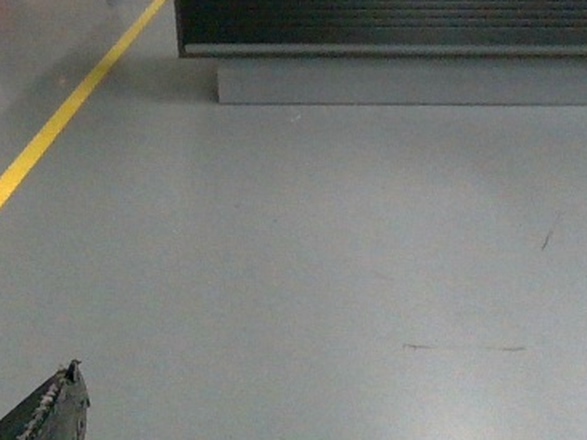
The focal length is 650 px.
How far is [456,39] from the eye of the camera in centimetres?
171.3

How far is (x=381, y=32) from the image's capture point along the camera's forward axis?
5.603 ft

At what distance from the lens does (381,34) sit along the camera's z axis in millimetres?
1710

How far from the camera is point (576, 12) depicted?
1678mm

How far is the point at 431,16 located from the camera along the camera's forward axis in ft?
5.534

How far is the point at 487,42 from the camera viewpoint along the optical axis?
1.717m

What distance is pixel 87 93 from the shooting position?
6.424 feet

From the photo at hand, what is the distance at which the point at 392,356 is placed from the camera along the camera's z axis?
0.952 metres

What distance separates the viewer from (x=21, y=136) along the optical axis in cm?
166.1
